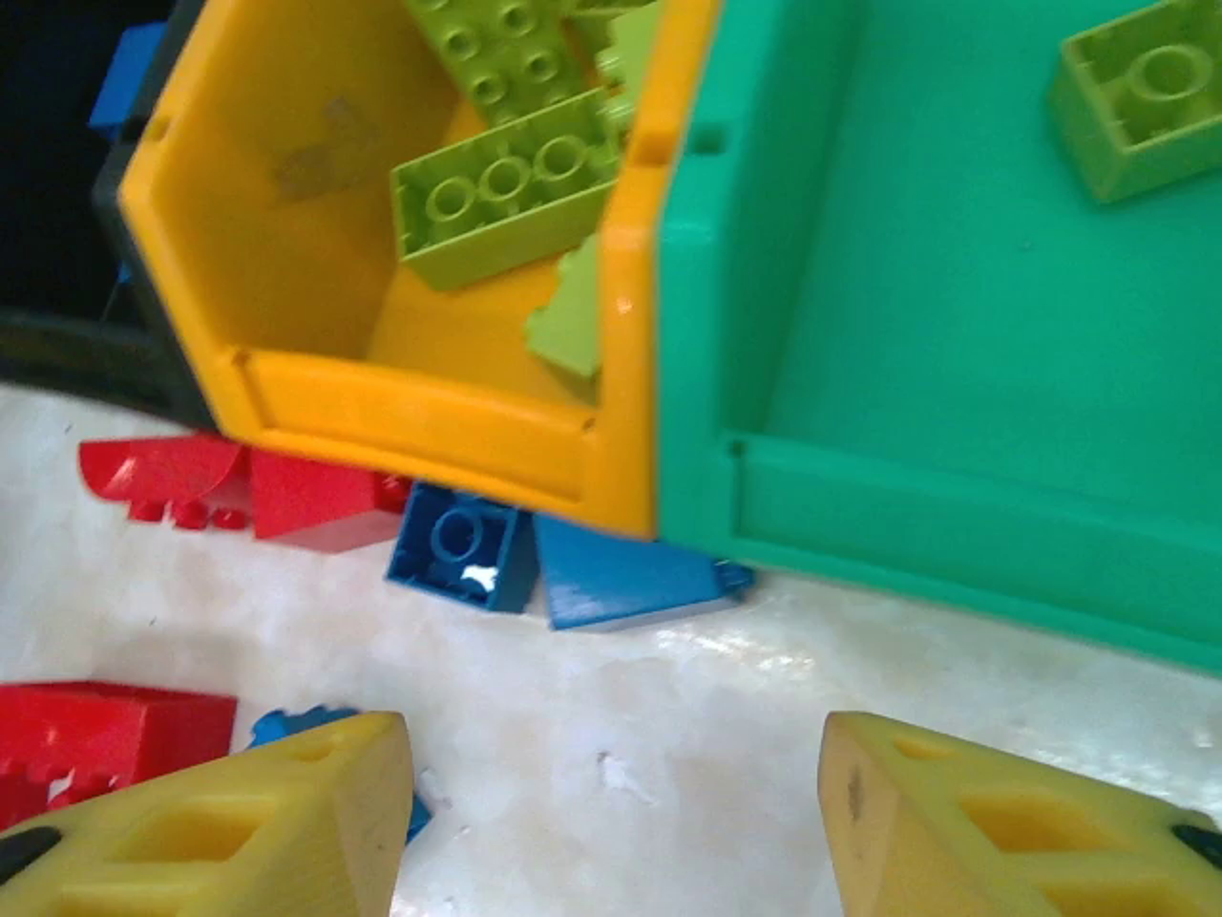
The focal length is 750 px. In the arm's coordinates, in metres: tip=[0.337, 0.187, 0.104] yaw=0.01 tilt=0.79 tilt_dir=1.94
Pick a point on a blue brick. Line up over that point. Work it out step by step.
Blue brick: pixel (604, 581)
Spot straight below the gripper: (744, 715)
Error right in the image: about -0.024 m
Error up in the image: about 0.029 m
Image right, in the arm's axes = (cos(yaw), sin(yaw)) = (cos(0.01), sin(0.01)) = (1.000, 0.010)
Image up, in the arm's axes = (-sin(yaw), cos(yaw)) = (-0.010, 1.000)
Move = error right * image right + error up * image up = -0.024 * (1.000, 0.010) + 0.029 * (-0.010, 1.000) = (-0.024, 0.029) m
Target = tip + move = (0.337, 0.187) + (-0.024, 0.029) = (0.313, 0.216) m
Length of the move = sqrt((-0.024)^2 + 0.029^2) = 0.038 m
Already lined up (within 0.02 m)? 0.038 >= 0.02, so no
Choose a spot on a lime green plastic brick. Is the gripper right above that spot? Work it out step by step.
Lime green plastic brick: pixel (510, 195)
Spot straight below the gripper: (744, 715)
Error right in the image: about -0.048 m
Error up in the image: about 0.130 m
Image right, in the arm's axes = (cos(yaw), sin(yaw)) = (cos(0.01), sin(0.01)) = (1.000, 0.010)
Image up, in the arm's axes = (-sin(yaw), cos(yaw)) = (-0.010, 1.000)
Move = error right * image right + error up * image up = -0.048 * (1.000, 0.010) + 0.130 * (-0.010, 1.000) = (-0.049, 0.130) m
Target = tip + move = (0.337, 0.187) + (-0.049, 0.130) = (0.288, 0.317) m
Length of the move = sqrt((-0.049)^2 + 0.130^2) = 0.139 m
Lined up (within 0.02 m)? 0.139 >= 0.02, so no
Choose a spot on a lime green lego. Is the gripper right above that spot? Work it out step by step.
Lime green lego: pixel (503, 48)
Spot straight below the gripper: (744, 715)
Error right in the image: about -0.047 m
Error up in the image: about 0.170 m
Image right, in the arm's axes = (cos(yaw), sin(yaw)) = (cos(0.01), sin(0.01)) = (1.000, 0.010)
Image up, in the arm's axes = (-sin(yaw), cos(yaw)) = (-0.010, 1.000)
Move = error right * image right + error up * image up = -0.047 * (1.000, 0.010) + 0.170 * (-0.010, 1.000) = (-0.049, 0.170) m
Target = tip + move = (0.337, 0.187) + (-0.049, 0.170) = (0.288, 0.357) m
Length of the move = sqrt((-0.049)^2 + 0.170^2) = 0.177 m
Lined up (within 0.02 m)? 0.177 >= 0.02, so no
